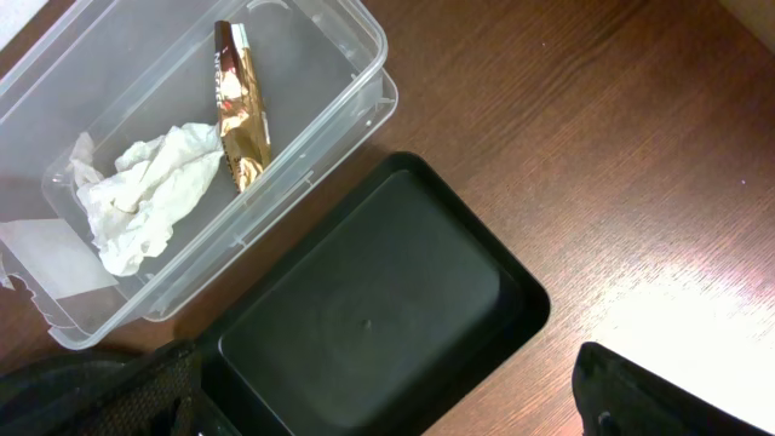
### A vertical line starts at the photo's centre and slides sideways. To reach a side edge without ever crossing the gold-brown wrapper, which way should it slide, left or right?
Right

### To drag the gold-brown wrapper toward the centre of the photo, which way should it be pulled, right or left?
Right

